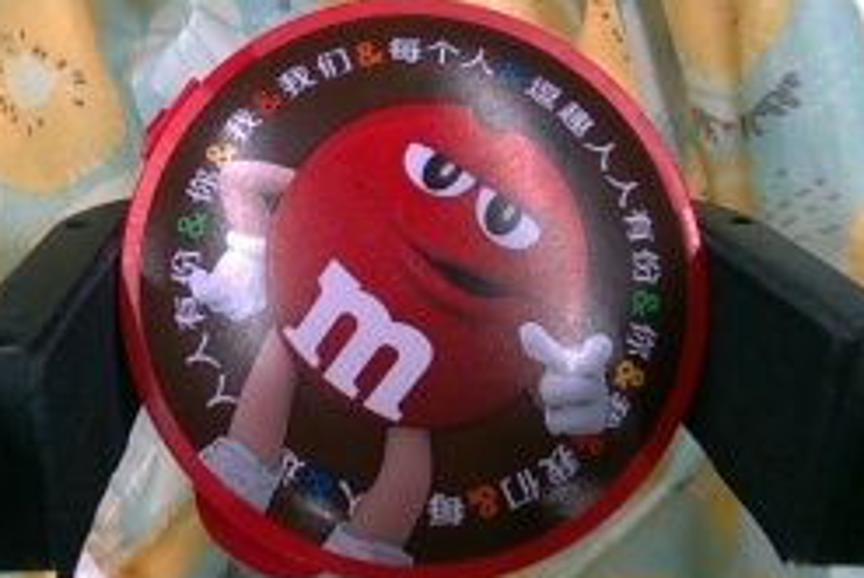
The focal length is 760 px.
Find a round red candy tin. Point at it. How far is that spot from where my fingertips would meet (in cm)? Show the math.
Where the fingertips would meet: at (390, 250), depth ≈ 11.2 cm
Round red candy tin: at (411, 257), depth ≈ 8.3 cm
Ahead = object depth − fingertip depth = 8.3 − 11.2 = -2.9 cm
Right of the fingertips ≈ 0.0 cm
Down from the fingertips ≈ -0.1 cm
Straight-line distance = √(ahead² + right² + down²) = √((-2.9)² + 0.0² + (-0.1)²) = 2.9 cm
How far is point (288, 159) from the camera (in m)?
0.084
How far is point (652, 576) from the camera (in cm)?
14.1
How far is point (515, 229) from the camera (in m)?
0.083
